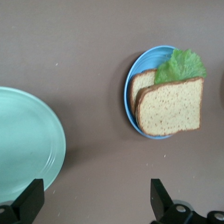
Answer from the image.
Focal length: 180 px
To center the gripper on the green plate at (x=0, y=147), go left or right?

Left.

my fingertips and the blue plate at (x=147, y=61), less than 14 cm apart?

No.

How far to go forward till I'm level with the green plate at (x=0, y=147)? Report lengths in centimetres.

12.6 cm.

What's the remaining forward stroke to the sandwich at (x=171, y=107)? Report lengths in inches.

8.1 in.

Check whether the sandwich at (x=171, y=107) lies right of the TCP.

Yes.

